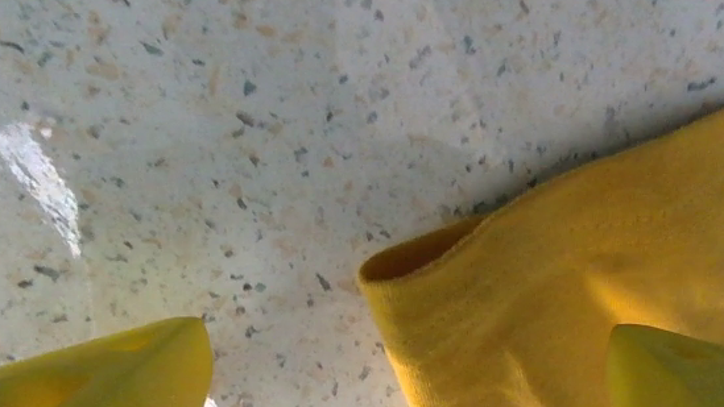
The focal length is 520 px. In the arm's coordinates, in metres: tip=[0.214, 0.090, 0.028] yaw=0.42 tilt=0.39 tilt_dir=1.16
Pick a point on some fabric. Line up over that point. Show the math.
Fabric: pixel (687, 233)
Spot straight below the gripper: (393, 324)
Gap right in the picture ~ 0.073 m
Gap up in the picture ~ 0.010 m
Picture right, in the arm's axes = (cos(yaw), sin(yaw)) = (cos(0.42), sin(0.42)) = (0.913, 0.408)
Picture up, in the arm's axes = (-sin(yaw), cos(yaw)) = (-0.408, 0.913)
Move = gap right * picture right + gap up * picture up = 0.073 * (0.913, 0.408) + 0.010 * (-0.408, 0.913) = (0.063, 0.039) m
Target = tip + move = (0.214, 0.090) + (0.063, 0.039) = (0.277, 0.129) m
Length of the move = sqrt(0.063**2 + 0.039**2) = 0.074 m
Lined up before the move (within 0.02 m)? 0.074 >= 0.02, so no
